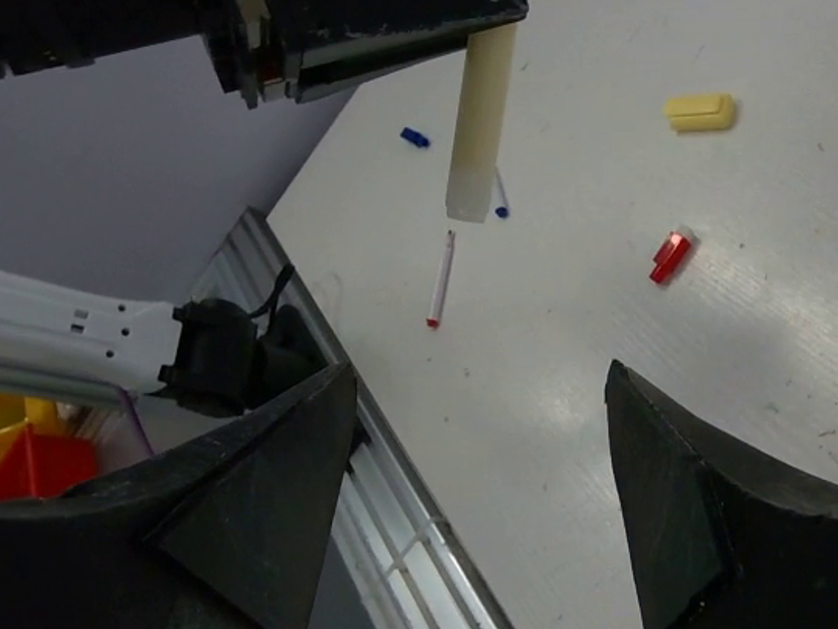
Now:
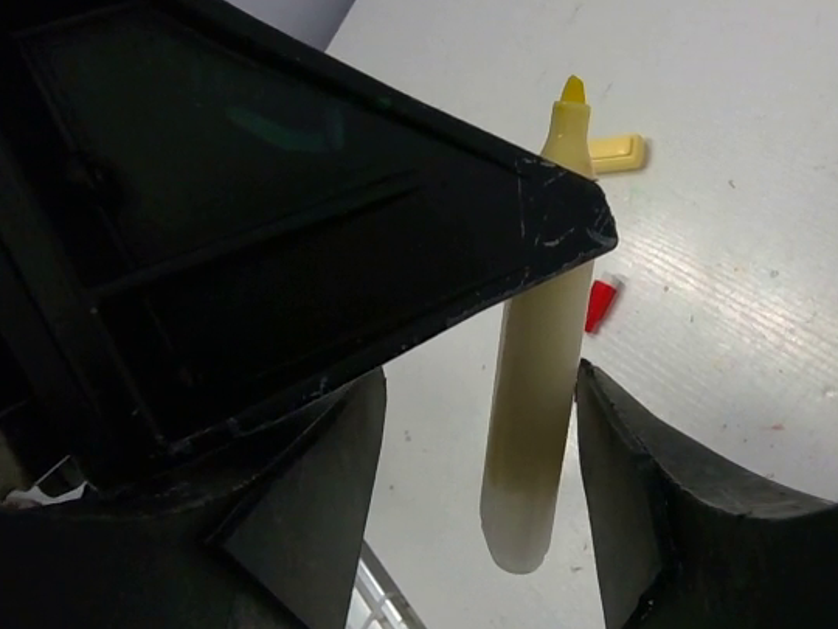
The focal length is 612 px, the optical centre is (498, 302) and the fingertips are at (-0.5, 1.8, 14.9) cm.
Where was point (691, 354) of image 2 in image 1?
[762, 309]
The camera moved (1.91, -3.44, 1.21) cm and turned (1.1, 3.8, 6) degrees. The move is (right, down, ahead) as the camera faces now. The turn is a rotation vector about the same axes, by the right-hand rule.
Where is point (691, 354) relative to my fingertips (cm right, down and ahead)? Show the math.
Match in image 1: (762, 309)
Lens distortion: small
Without the rotation = (762, 309) rotated by (-1.1, -3.8, -6) degrees = (715, 296)
Shift in y = 296 − 354 = -58 px
Pixels from centre = 296 − 302 = -6 px
Depth = (focal length × move down − pixels from centre × move ahead) / shift = (612 × (-3.44) − (-6) × 1.21) / (-58) = (-2105.28 − (-7.26)) / (-58) = -2098.02 / (-58) = 36.2 cm
Right of the camera = (x − centre x) × depth / focal length = (691 − 498) × 36.2 / 612 = 11.4 cm
Down from the camera = (y − centre y) × depth / focal length = (354 − 302) × 36.2 / 612 = 3.1 cm
Offset = (right, down, depth) − fingertips = (11.4, 3.1, 36.2) − (-0.5, 1.8, 14.9) = (11.9, 1.3, 21.3) cm
Between the fingers? no
